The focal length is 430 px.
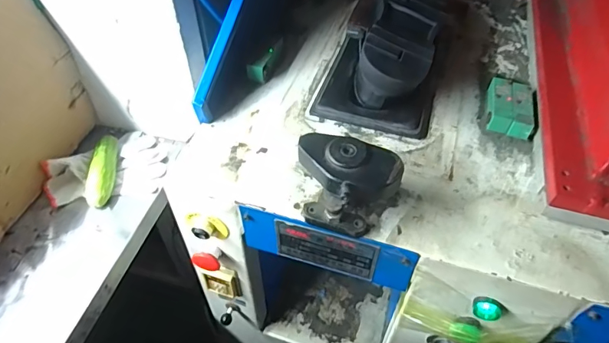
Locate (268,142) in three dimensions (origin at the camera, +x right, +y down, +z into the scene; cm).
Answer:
(-4.5, -3.8, 54.5)

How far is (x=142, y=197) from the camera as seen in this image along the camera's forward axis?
0.70 metres

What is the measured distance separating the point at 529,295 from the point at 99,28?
2.340 ft

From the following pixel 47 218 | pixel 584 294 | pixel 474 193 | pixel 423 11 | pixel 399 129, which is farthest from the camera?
pixel 47 218

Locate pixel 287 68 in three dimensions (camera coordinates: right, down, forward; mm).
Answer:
(-26, -157, 644)

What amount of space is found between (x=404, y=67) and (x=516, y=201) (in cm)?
20.4

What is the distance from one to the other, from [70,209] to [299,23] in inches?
18.89

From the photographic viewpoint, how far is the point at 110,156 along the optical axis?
71.0cm

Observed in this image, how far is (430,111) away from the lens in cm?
58.0

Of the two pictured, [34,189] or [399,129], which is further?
[34,189]

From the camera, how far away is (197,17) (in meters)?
0.63

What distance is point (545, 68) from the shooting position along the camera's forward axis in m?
0.58

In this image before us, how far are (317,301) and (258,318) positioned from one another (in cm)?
11.6

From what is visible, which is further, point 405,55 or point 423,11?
point 423,11

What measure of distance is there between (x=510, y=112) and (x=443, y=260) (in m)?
0.23

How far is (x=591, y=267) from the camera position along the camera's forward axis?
16.94 inches

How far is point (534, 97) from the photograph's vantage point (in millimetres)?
562

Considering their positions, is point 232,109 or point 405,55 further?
point 232,109

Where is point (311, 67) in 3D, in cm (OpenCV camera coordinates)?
(1.1, -15.8, 64.4)

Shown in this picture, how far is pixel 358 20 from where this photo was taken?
0.67 metres

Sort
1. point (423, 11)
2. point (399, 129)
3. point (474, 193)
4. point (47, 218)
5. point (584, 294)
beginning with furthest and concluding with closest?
point (47, 218), point (423, 11), point (399, 129), point (474, 193), point (584, 294)

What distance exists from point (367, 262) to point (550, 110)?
0.30 metres

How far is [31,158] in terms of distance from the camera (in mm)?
661
